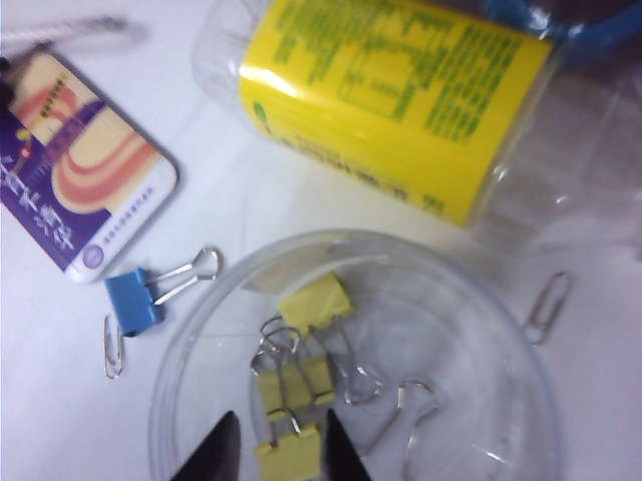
the yellow-labelled container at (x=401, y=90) L-R distance from jaws = right by 3cm
the blue clip lateral position vs fingertips = left by 7cm
the purple card horizontal side vs hand = left
Fingers up or down in cam image for the yellow-labelled container = up
